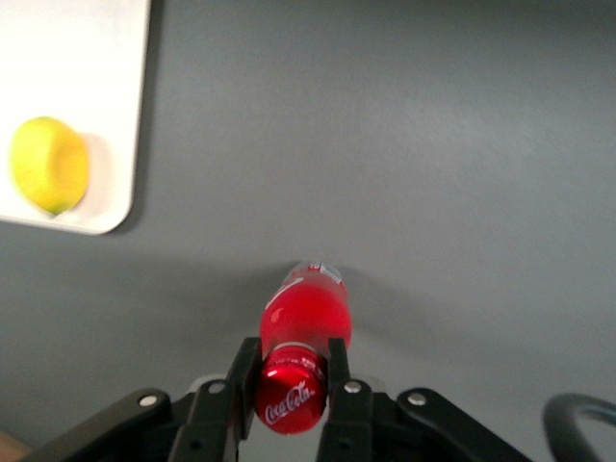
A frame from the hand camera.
**Question:** please estimate depth for point column 517, row 135
Answer in mm. Number only.
**Answer:** 333

**Question:** Give an estimate of the distance between point column 517, row 135 and point column 285, row 56. Answer in mm. Number only.
**Answer:** 222

**Question:** Say how much deeper point column 431, row 52 sits than point column 287, row 370. Answer in mm. Number only.
**Answer:** 203

**Question:** What's the distance to point column 285, row 56 from the camera position in mm? Number only.
**Answer:** 335

**Question:** what depth is point column 494, row 249 at
Answer in mm. Number only.
**Answer:** 344

**Question:** What is the true 3D distance from point column 494, row 249 to point column 287, row 370 in mm? Number only.
**Answer:** 283

**Question:** I need to know: is point column 11, row 276 over 600mm from the camera? Yes or no?
**Answer:** no

